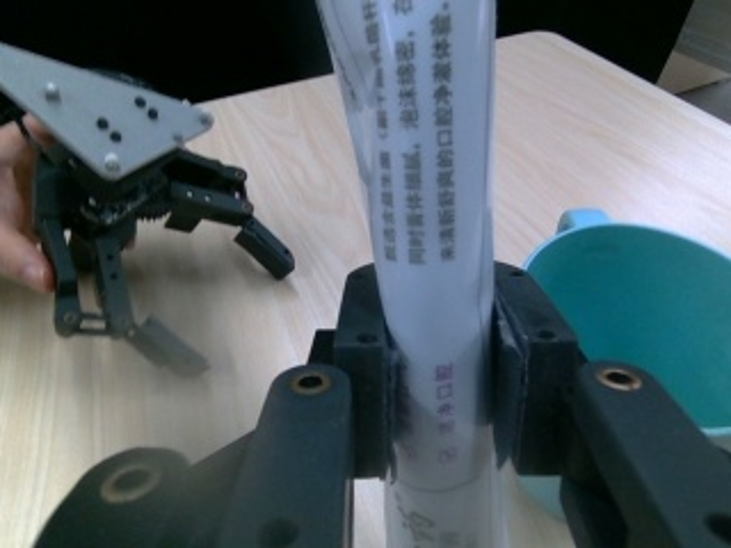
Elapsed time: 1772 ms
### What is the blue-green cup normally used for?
Holding drinks or water

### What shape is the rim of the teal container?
Round

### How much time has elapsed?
The elapsed time is 1772 ms.

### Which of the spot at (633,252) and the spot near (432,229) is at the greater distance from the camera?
The spot at (633,252)

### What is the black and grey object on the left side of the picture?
It is a mechanical gripper with jointed black fingers and a grey metal plate, held by a hand.

